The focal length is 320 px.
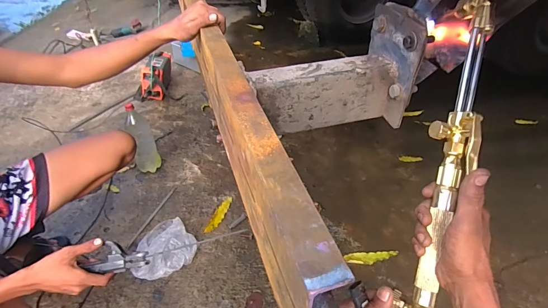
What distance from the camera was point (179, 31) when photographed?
643mm

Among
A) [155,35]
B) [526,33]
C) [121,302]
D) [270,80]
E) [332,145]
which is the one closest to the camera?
[270,80]

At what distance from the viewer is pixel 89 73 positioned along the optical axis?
693 millimetres

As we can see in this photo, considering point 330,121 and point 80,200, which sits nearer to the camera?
point 330,121

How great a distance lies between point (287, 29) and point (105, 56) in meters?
2.15

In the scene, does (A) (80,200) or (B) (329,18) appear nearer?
(A) (80,200)

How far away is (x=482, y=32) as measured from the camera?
402 mm

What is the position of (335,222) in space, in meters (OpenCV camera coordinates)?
(0.217, 0.243, 1.153)

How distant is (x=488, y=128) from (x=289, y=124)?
1.48m

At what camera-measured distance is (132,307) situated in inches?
35.10

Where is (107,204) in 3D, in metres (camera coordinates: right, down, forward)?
(-0.602, 0.183, 1.172)

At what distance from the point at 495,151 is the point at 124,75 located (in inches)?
77.99

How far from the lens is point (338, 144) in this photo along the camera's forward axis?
1.54 meters

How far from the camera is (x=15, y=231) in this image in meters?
0.79

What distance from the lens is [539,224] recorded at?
3.947ft

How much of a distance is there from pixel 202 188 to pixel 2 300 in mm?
735

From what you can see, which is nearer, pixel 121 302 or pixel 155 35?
pixel 155 35

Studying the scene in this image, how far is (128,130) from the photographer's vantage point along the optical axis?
117.6cm

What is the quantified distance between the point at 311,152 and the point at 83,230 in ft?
3.08

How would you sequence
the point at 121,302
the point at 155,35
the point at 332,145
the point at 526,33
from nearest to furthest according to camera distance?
the point at 155,35
the point at 121,302
the point at 332,145
the point at 526,33

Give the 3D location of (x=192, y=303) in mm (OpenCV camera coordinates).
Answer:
(-228, 416, 904)

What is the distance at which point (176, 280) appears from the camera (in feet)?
3.15

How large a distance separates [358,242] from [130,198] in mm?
839
